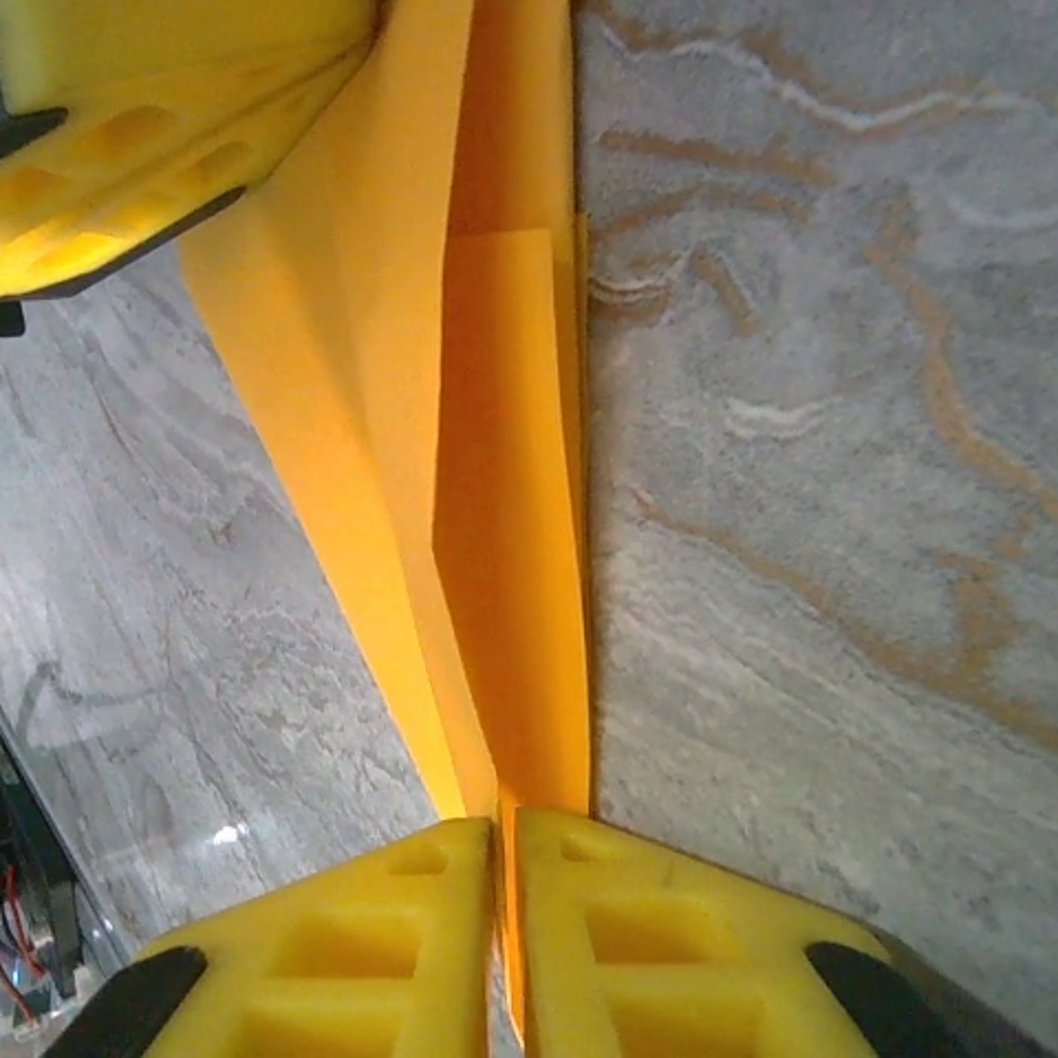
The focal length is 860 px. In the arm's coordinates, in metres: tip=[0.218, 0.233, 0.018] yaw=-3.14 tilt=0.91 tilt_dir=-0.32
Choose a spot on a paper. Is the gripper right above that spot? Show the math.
Paper: at (508, 441)
Spot straight below the gripper: (555, 833)
Offset right in the image ~ -0.003 m
Offset up in the image ~ 0.045 m
Image right, in the arm's axes = (cos(yaw), sin(yaw)) = (cos(-3.14), sin(-3.14)) = (-1.000, -0.002)
Image up, in the arm's axes = (-sin(yaw), cos(yaw)) = (0.002, -1.000)
Move = offset right * image right + offset up * image up = -0.003 * (-1.000, -0.002) + 0.045 * (0.002, -1.000) = (0.003, -0.045) m
New position = tip + move = (0.218, 0.233) + (0.003, -0.045) = (0.221, 0.188) m
Distance to move = sqrt(0.003**2 + (-0.045)**2) = 0.045 m
Lined up (within 0.02 m)? 0.045 >= 0.02, so no
